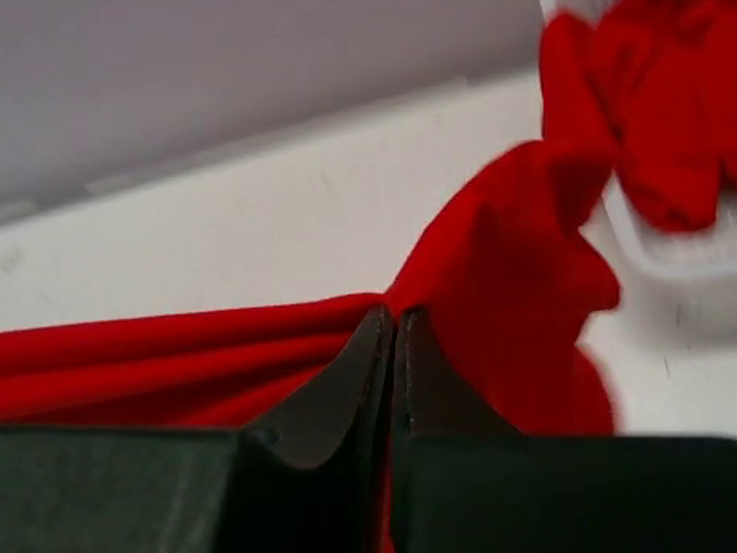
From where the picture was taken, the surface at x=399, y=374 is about 4.0 in away.
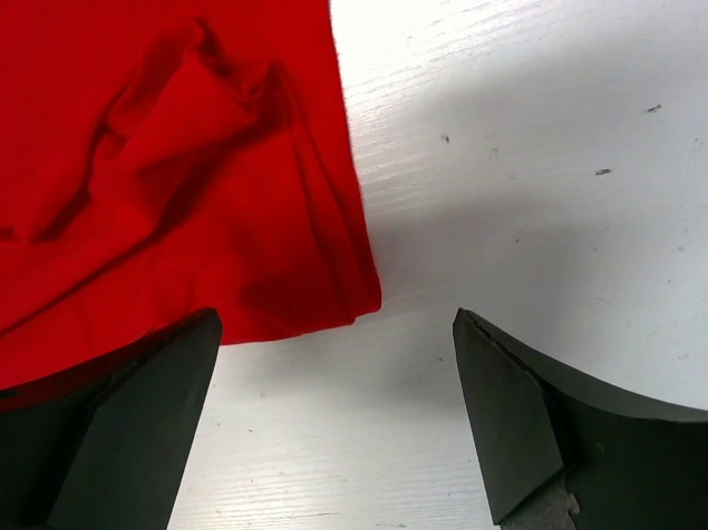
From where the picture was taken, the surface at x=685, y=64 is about 5.0 in away.
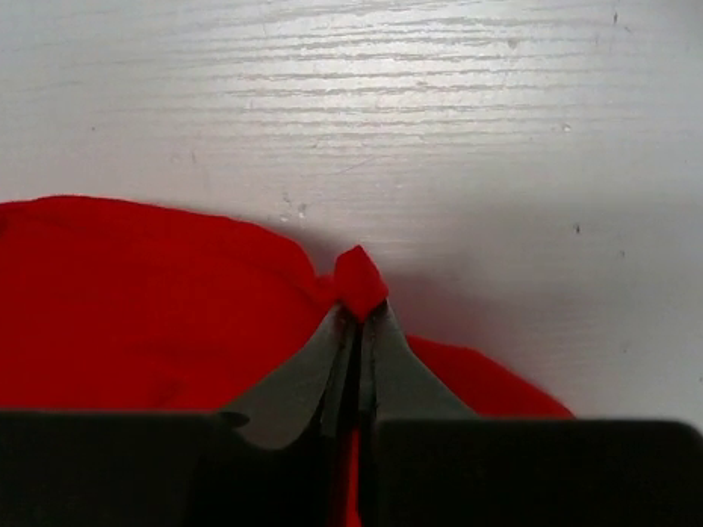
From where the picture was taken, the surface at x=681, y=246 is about 7.2 in away.
